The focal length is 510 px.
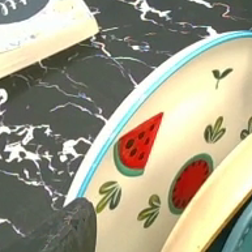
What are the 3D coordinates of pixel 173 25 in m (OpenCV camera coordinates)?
(0.052, -0.108, 0.554)

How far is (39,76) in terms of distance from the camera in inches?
21.57

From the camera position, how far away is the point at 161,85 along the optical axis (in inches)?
9.70

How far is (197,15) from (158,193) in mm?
321

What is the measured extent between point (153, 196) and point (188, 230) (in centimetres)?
7.8

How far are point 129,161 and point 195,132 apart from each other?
0.049 metres

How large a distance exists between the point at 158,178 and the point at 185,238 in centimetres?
7.8

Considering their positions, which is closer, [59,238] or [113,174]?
[59,238]

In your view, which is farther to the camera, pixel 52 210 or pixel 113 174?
pixel 52 210

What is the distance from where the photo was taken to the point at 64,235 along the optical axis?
0.372 feet

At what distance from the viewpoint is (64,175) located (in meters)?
0.463

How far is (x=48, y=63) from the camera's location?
558 mm

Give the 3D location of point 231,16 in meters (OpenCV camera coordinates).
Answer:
(0.114, -0.118, 0.544)

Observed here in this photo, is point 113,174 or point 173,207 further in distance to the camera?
point 173,207

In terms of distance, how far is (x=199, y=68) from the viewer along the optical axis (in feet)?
0.849

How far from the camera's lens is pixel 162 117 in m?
0.260

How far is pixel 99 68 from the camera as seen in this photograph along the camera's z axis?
0.537 meters
